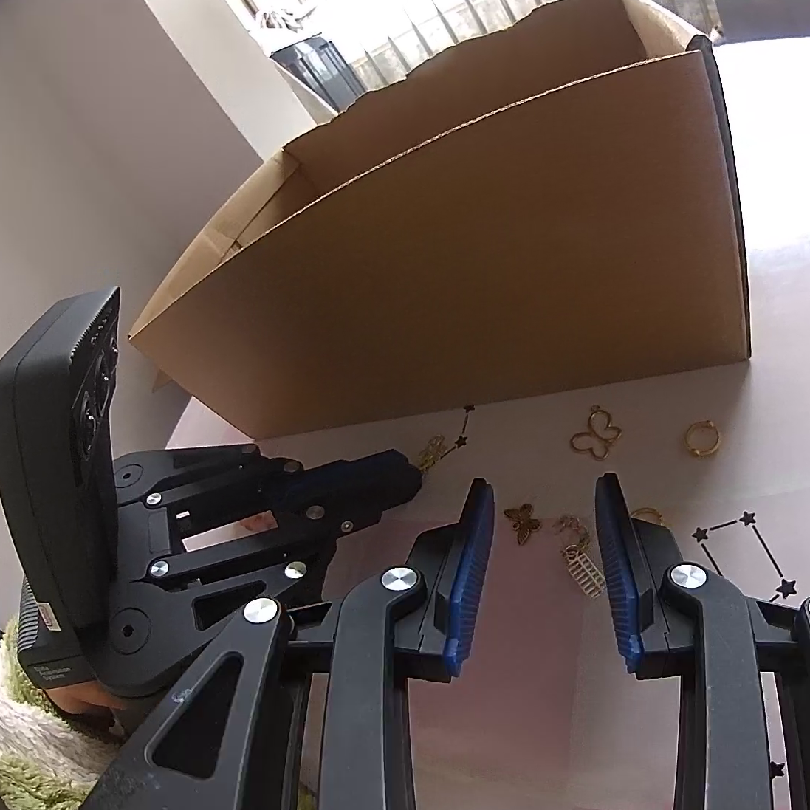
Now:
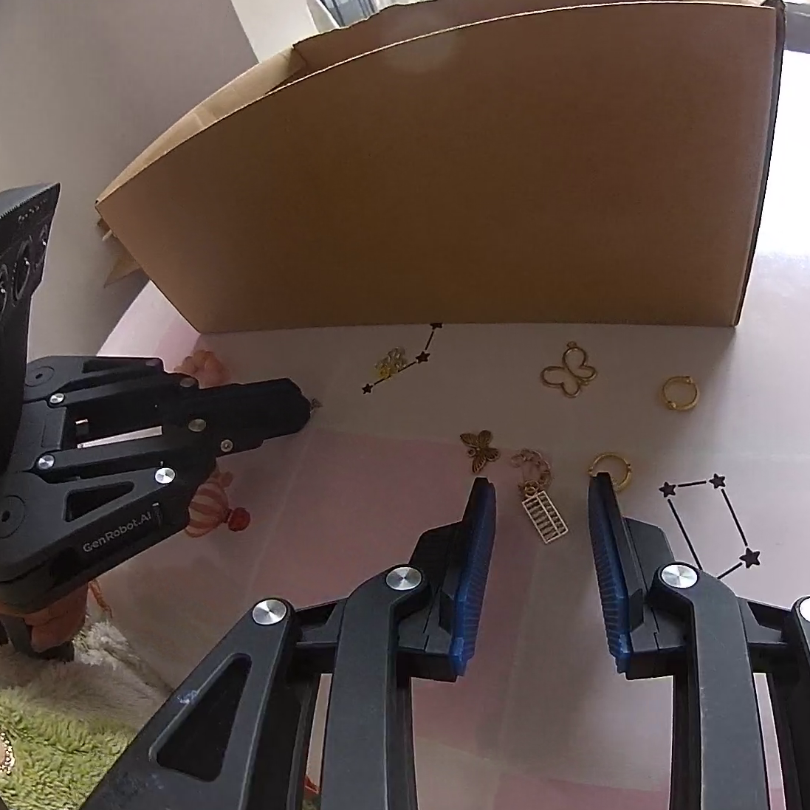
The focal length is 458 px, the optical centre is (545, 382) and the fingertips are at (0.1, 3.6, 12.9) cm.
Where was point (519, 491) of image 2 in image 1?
[562, 556]
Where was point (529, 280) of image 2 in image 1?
[541, 357]
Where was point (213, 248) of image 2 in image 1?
[248, 365]
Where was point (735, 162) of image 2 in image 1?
[705, 211]
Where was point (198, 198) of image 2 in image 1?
[223, 327]
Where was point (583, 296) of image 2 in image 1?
[595, 361]
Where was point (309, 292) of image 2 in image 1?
[347, 394]
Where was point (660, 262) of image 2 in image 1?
[657, 318]
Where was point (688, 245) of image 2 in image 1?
[679, 298]
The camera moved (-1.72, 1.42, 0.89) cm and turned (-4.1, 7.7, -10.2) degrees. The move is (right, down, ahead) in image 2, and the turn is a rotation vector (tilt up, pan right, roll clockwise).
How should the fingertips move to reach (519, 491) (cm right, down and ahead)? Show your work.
In image 1: (562, 556)
Lens distortion: small
Corrected for the turn = (562, 556) rotated by (4.1, -7.7, 10.2) degrees = (473, 516)
Parallax in x = 473 − 519 = -46 px
Pixels from centre = 473 − 545 = -72 px
Depth = (focal length × move right − pixels from centre × move ahead) / parallax = (458 × (-1.72) − (-72) × 0.89) / (-46) = (-787.76 − (-64.08)) / (-46) = -723.68 / (-46) = 15.7 cm
Right of the camera = (x − centre x) × depth / focal length = (519 − 545) × 15.7 / 458 = -0.9 cm
Down from the camera = (y − centre y) × depth / focal length = (491 − 382) × 15.7 / 458 = 3.7 cm
From the fingertips = (right, down, depth) − fingertips = (-0.9, 3.7, 15.7) − (0.1, 3.6, 12.9) = (-1.0, 0.1, 2.8) cm
Would the fingertips close on that exact spot? no
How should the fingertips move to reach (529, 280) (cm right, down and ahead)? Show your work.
In image 1: (541, 357)
Lens distortion: small
Corrected for the turn = (541, 357) rotated by (4.1, -7.7, 10.2) degrees = (487, 318)
Parallax in x = 487 − 529 = -42 px
Pixels from centre = 487 − 545 = -58 px
Depth = (focal length × move right − pixels from centre × move ahead) / parallax = (458 × (-1.72) − (-58) × 0.89) / (-42) = (-787.76 − (-51.62)) / (-42) = -736.14 / (-42) = 17.5 cm
Right of the camera = (x − centre x) × depth / focal length = (529 − 545) × 17.5 / 458 = -0.6 cm
Down from the camera = (y − centre y) × depth / focal length = (280 − 382) × 17.5 / 458 = -3.9 cm
From the fingertips = (right, down, depth) − fingertips = (-0.6, -3.9, 17.5) − (0.1, 3.6, 12.9) = (-0.7, -7.5, 4.6) cm
Would the fingertips close on that exact spot? no
